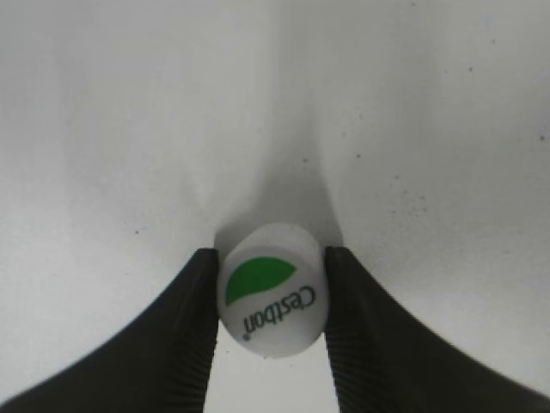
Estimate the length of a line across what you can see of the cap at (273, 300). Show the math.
Actual size: about 3.5 cm
Edges: (273, 224), (273, 358)
Size in pixels = 358 - 224 = 134 px
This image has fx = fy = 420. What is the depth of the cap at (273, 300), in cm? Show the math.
Distance from the camera = focal length * actual size / size in pixels = 420 * 3.5 / 134 = 11.0 cm
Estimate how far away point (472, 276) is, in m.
0.115
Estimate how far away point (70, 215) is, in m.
0.120
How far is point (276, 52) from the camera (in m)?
0.101
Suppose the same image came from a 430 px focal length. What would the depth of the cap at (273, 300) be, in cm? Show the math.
Distance from the camera = focal length * actual size / size in pixels = 430 * 3.5 / 134 = 11.2 cm
